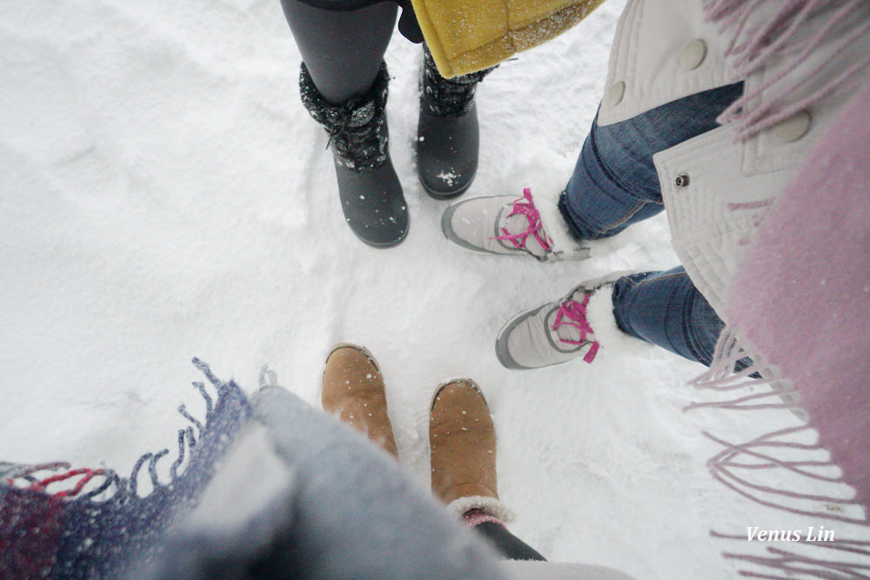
> The blue jeans located at x=637, y=197 to the tan suede boot located at x=464, y=450, how far (metres)? A rough figure will do. Just the number.
0.46
> How much jaw opening does the white snow boot located at x=512, y=228 require (metres)? A rough figure will do. Just the number.
0.11
> real length of the black winter boot located at x=362, y=160 (metres)? A rough figure will do. Just the number.
0.30
